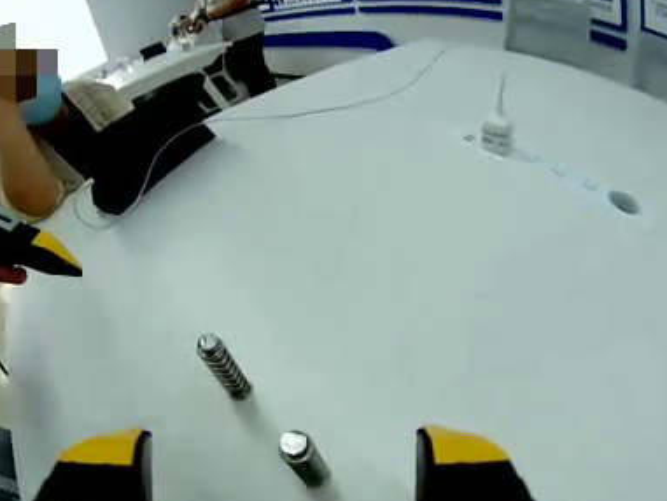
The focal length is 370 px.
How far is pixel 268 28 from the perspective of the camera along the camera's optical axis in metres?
3.33

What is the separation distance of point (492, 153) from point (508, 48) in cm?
155.8

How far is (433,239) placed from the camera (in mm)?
309

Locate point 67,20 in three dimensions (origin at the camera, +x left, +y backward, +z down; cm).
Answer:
(282.1, -268.3, -263.0)

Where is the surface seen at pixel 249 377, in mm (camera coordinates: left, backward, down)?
(55, -231, 85)

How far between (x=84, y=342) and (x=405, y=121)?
1.582 feet

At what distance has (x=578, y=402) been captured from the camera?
0.585 feet

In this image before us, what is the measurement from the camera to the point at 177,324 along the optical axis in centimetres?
27.6

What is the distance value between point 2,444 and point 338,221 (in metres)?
0.38

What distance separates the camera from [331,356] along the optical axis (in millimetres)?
237

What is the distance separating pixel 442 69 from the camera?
0.71 m

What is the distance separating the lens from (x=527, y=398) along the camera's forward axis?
0.19 meters

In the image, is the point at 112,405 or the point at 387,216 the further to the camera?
the point at 387,216

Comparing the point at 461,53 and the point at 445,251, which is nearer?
the point at 445,251

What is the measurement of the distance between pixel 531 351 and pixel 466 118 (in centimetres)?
38.3

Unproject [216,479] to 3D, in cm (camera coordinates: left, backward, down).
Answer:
(6.5, -17.7, 13.4)

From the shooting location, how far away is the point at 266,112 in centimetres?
62.7

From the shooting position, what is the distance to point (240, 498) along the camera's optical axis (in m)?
0.17

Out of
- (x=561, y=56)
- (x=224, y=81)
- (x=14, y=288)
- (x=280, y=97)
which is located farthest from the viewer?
(x=224, y=81)

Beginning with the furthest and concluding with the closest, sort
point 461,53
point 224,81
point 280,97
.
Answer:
1. point 224,81
2. point 461,53
3. point 280,97

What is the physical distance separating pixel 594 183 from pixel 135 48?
460.1 cm

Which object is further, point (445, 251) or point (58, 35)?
point (58, 35)

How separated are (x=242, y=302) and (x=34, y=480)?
0.758ft
